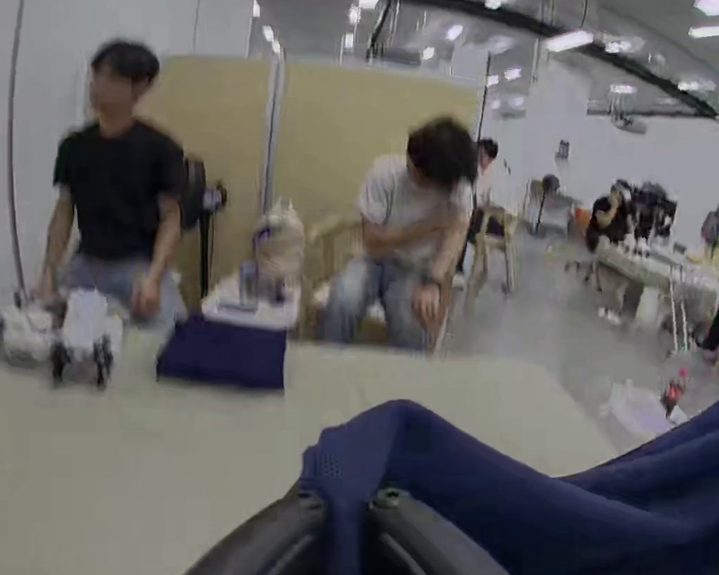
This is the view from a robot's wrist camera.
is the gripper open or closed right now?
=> It's closed, pinching some fabric between its fingers.
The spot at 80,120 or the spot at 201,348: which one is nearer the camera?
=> spot at 201,348
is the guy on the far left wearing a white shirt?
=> No, it's black.
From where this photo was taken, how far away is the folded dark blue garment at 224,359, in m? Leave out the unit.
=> 0.88
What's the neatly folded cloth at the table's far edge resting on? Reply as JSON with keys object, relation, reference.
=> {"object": "folded cloth", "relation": "on", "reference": "table"}
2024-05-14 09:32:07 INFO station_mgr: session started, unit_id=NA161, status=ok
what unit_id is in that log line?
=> NA161
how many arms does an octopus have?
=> An octopus has eight arms.
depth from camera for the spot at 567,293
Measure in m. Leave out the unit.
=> 3.69
